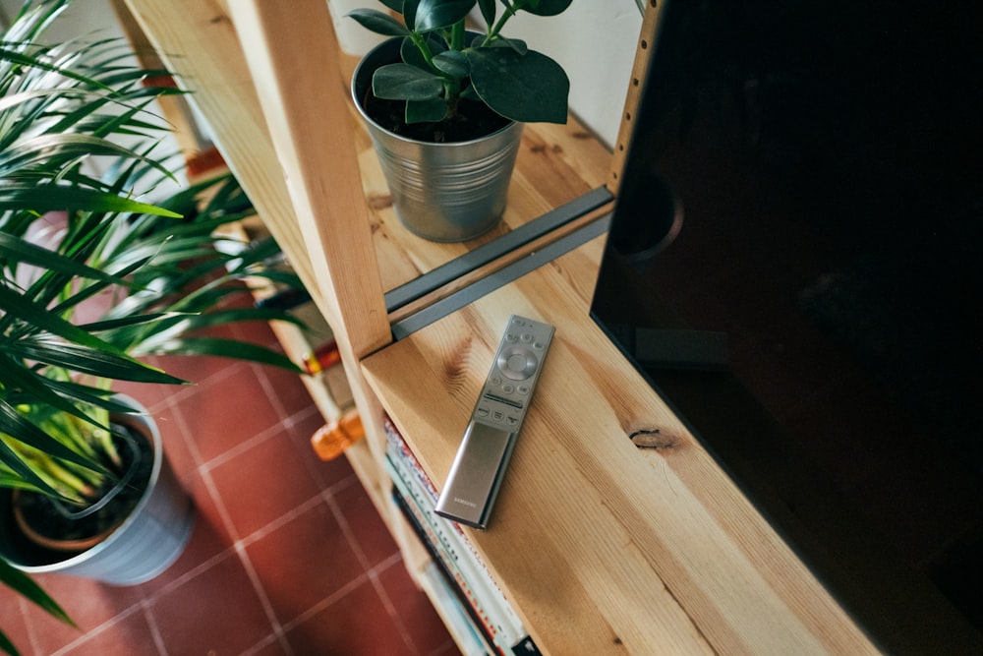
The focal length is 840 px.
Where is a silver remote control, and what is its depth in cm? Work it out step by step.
Location: (494, 423)
Edge pixels: (459, 521), (534, 321)
Apparent size = √((534 - 459)² + (521 - 321)²) = 214 px
Actual size ≈ 15.4 cm
Distance = focal length × actual size / apparent size = 840 × 15.4 / 214 = 60.4 cm
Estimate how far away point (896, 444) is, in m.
0.45
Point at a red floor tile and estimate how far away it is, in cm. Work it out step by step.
Location: (305, 562)
Edge pixels: (269, 597), (340, 528)
Apparent size = √((340 - 269)² + (597 - 528)²) = 99 px
Actual size ≈ 12.3 cm
Distance = focal length × actual size / apparent size = 840 × 12.3 / 99 = 104.4 cm
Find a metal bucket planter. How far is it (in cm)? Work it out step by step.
Location: (440, 169)
Edge pixels: (354, 75), (493, 226)
Apparent size = √((493 - 354)² + (226 - 75)²) = 205 px
Actual size ≈ 16.1 cm
Distance = focal length × actual size / apparent size = 840 × 16.1 / 205 = 66.0 cm
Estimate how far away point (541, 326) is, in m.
0.65
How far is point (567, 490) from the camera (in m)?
0.58
